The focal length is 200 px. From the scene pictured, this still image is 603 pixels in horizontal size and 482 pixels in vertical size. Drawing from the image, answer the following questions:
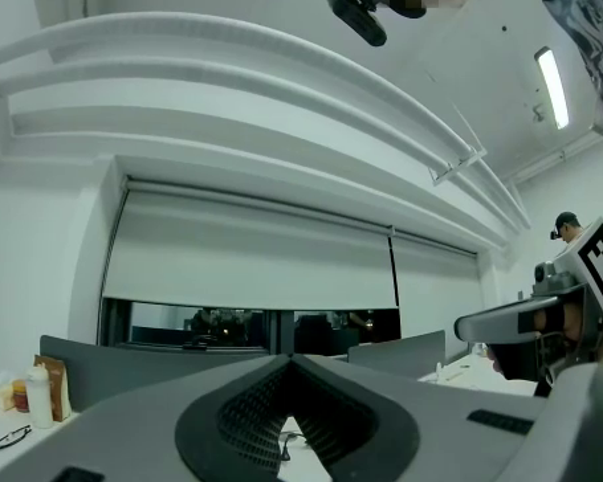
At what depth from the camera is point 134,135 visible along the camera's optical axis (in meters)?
0.746

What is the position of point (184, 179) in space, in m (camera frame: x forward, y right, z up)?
(0.909, -0.583, 0.324)

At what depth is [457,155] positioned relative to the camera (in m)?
1.038

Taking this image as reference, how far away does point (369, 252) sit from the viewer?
135.5 cm

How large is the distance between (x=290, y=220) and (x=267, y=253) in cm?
25.8

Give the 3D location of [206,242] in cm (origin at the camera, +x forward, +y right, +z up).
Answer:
(92.2, -46.8, -0.4)

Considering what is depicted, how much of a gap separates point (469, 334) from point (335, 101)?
0.986 meters

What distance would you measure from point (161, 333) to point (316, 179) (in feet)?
3.787

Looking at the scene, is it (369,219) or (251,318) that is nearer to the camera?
(251,318)

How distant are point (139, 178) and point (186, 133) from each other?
1.094 feet

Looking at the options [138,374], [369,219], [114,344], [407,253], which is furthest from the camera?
[407,253]

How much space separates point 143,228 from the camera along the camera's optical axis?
812 mm

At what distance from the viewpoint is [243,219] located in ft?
3.444

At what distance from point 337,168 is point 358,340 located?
1064mm

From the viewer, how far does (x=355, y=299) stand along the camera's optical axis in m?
1.174

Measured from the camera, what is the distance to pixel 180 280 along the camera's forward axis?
0.813 metres

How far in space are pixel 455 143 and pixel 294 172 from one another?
0.947 metres

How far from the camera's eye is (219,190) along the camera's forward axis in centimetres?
100.8

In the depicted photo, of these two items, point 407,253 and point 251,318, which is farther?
point 407,253

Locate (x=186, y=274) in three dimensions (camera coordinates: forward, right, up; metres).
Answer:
(0.832, -0.533, -0.150)

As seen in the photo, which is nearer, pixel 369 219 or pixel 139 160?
pixel 139 160

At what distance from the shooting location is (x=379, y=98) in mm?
772

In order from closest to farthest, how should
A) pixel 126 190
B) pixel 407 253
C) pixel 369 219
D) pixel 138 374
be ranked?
pixel 138 374 < pixel 126 190 < pixel 369 219 < pixel 407 253
